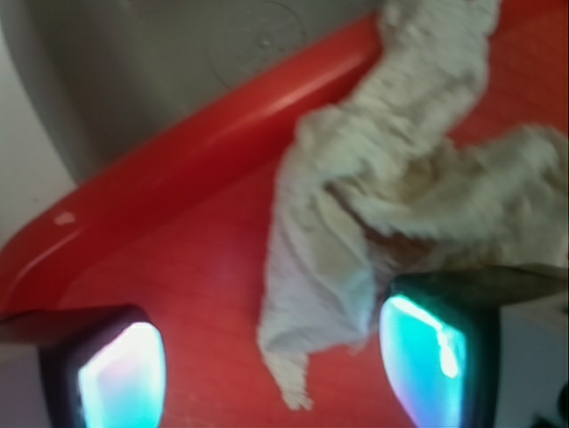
The estimated distance from the surface at (535, 80) to the surface at (294, 336) is 10.0 cm.
Between the surface at (74, 270) and the surface at (14, 303), the distance is 1.7 cm.
The image puts the surface at (220, 231) at a depth of 8.2 cm.
